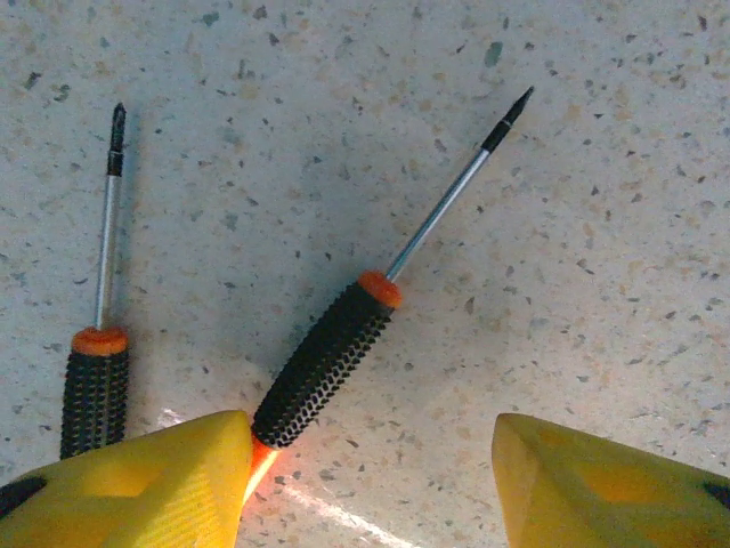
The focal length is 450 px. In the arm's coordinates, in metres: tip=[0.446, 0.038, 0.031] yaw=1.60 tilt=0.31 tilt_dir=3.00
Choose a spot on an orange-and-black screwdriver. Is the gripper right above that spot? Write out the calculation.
Orange-and-black screwdriver: pixel (332, 360)
Spot straight below the gripper: (367, 398)
Gap right in the picture ≈ -0.008 m
Gap up in the picture ≈ 0.014 m
Picture right, in the arm's axes = (cos(yaw), sin(yaw)) = (cos(1.60), sin(1.60)) = (-0.029, 1.000)
Picture up, in the arm's axes = (-sin(yaw), cos(yaw)) = (-1.000, -0.029)
Move = gap right · picture right + gap up · picture up = -0.008 · (-0.029, 1.000) + 0.014 · (-1.000, -0.029) = (-0.014, -0.008) m
Target = tip + move = (0.446, 0.038) + (-0.014, -0.008) = (0.432, 0.030) m
Length of the move = √((-0.014)² + (-0.008)²) = 0.016 m
Lined up (within 0.02 m)? 0.016 < 0.02, so yes
